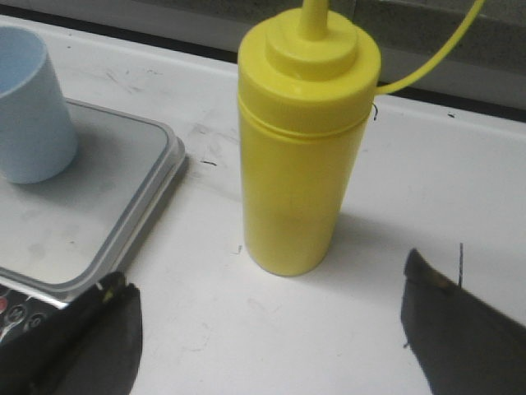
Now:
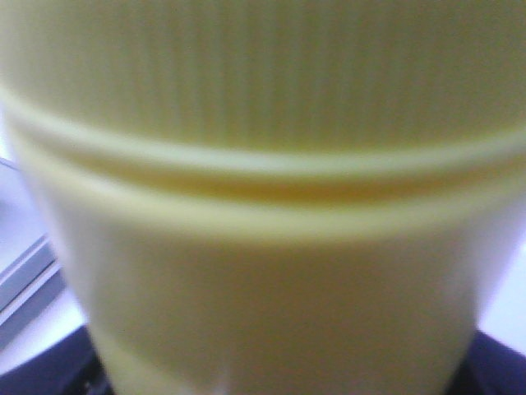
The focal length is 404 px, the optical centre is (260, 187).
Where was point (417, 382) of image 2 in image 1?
on the gripper
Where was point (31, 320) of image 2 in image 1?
[159, 219]
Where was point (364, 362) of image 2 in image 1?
on the gripper
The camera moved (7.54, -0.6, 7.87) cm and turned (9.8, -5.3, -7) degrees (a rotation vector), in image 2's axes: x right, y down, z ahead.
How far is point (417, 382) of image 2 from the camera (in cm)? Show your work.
Same point in image 1: it moves with the camera, so can't triangulate
Estimated depth ≈ 6.2 cm
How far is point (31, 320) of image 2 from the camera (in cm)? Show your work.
Same point in image 1: (159, 219)
Lens distortion: small
Without the rotation = (159, 219) rotated by (-9.8, 5.3, 7) degrees = (188, 278)
Parallax in x = 188 - 31 = 157 px
Pixels from centre = 188 - 260 = -72 px
Depth = (focal length · move right - pixels from centre · move ahead) / parallax = (404 · 7.54 - (-72) · 7.87) / 157 = (3046.16 - (-566.64)) / 157 = 3612.8 / 157 = 23.0 cm
